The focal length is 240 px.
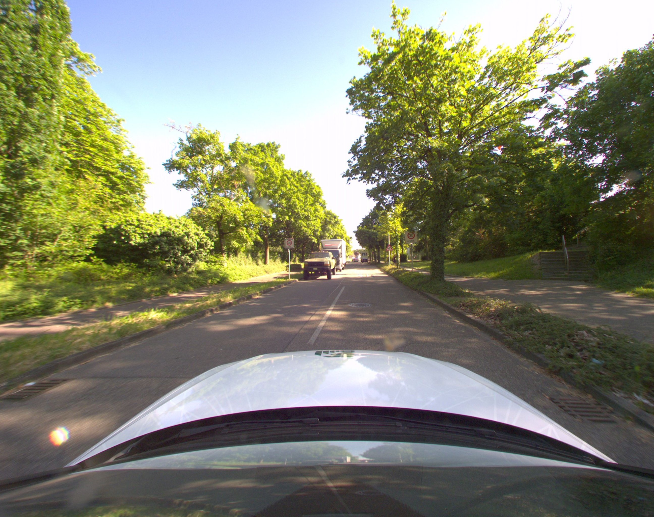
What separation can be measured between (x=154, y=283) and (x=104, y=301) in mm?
2668

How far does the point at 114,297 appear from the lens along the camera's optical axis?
859 centimetres

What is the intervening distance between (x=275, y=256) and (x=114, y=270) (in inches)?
774

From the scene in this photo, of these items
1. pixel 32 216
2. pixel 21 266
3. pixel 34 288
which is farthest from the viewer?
pixel 21 266

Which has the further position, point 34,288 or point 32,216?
point 32,216

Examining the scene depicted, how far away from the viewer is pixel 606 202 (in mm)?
10890

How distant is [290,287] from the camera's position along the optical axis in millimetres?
13132

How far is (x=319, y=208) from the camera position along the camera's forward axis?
23.5 meters

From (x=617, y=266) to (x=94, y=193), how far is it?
24294 mm

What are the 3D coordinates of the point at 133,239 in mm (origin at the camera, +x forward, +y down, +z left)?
(10889, -750, 8822)

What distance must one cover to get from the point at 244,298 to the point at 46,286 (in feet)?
20.7

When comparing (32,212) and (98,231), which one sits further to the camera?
(98,231)

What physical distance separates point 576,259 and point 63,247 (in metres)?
26.0

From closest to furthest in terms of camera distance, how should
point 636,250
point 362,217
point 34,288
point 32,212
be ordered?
point 34,288, point 32,212, point 636,250, point 362,217

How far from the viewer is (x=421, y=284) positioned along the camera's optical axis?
10917 mm

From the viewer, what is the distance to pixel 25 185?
802 centimetres

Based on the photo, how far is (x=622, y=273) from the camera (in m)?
10.6

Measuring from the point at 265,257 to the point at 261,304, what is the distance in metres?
17.0

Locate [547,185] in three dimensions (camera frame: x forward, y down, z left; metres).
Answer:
(11.82, -3.42, -10.44)

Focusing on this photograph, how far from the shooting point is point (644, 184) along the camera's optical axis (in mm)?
9199

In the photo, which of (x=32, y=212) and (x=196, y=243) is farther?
(x=196, y=243)

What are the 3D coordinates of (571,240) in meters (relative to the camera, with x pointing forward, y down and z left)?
(16.92, -1.12, -16.57)

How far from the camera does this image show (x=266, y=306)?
8194 mm
